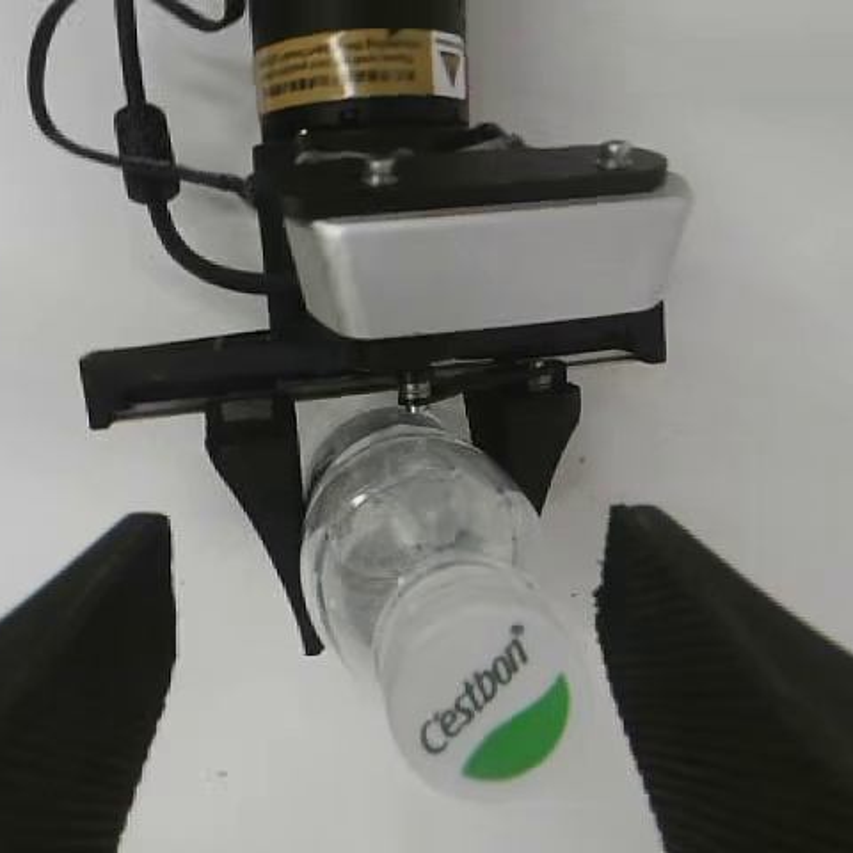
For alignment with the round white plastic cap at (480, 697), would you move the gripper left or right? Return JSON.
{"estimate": "right"}

